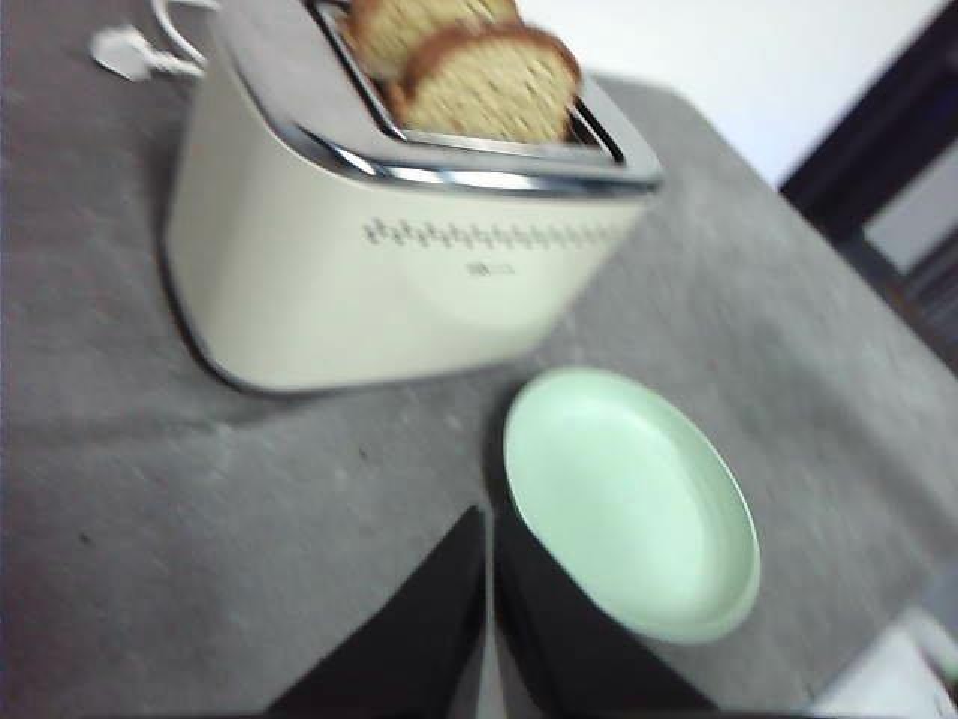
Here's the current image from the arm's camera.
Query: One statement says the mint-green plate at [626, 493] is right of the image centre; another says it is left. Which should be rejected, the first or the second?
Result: the second
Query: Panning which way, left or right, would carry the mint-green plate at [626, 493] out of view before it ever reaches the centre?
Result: left
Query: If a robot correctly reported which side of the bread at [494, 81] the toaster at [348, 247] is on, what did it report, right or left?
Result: left
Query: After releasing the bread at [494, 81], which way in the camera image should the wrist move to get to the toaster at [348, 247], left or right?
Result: left
